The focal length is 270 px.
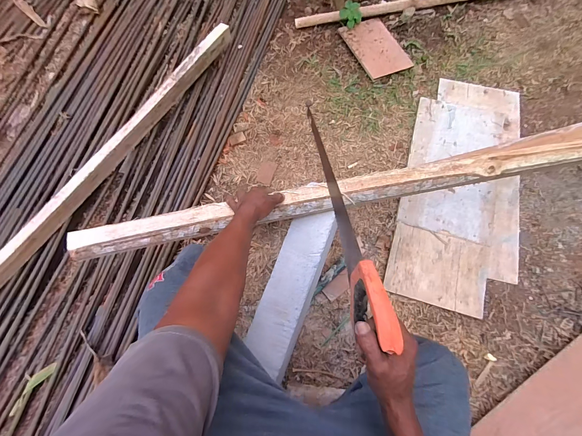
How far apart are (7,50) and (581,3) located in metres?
2.62

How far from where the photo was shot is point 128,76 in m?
1.10

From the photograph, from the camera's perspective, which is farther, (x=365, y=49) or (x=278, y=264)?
(x=365, y=49)

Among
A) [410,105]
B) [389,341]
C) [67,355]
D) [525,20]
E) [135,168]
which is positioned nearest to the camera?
[389,341]

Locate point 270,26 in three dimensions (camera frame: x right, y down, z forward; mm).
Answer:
(-90, -839, 1188)

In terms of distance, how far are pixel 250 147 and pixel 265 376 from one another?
791 millimetres

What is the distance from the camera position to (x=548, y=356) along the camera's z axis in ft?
2.69

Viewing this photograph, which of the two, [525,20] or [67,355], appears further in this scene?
[525,20]

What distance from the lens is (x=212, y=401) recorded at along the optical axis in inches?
9.66

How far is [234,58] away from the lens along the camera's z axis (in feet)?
3.64

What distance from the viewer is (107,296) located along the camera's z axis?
2.808 feet

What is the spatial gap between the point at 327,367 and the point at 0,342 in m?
1.00

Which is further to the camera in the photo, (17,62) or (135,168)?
(17,62)

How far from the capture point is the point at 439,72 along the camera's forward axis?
3.839 feet

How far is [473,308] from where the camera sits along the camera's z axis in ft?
2.78

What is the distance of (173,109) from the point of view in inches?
41.07

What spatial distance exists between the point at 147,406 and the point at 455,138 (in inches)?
47.08

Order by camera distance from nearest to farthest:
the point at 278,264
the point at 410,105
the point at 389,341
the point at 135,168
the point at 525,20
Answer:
1. the point at 389,341
2. the point at 278,264
3. the point at 135,168
4. the point at 410,105
5. the point at 525,20

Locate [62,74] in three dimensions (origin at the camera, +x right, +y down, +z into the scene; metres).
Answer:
(-0.938, -0.588, 1.115)

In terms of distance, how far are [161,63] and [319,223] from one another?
996 millimetres

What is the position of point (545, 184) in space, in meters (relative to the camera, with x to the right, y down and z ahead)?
(0.939, -0.125, 1.005)

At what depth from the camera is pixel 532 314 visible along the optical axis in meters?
0.86

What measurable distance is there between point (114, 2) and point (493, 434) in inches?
83.24
